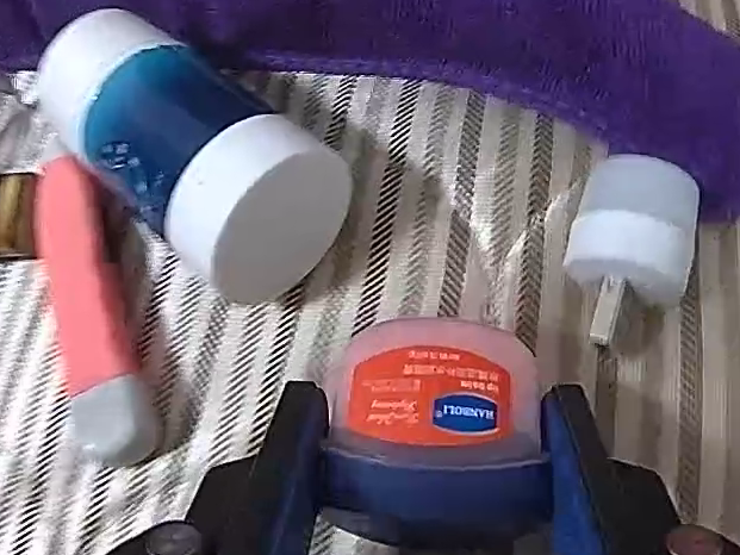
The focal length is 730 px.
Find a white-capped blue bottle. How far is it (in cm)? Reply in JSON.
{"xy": [223, 175], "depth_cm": 12.5}
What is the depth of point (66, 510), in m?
0.128
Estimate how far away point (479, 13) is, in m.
0.147
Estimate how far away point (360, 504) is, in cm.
10.3
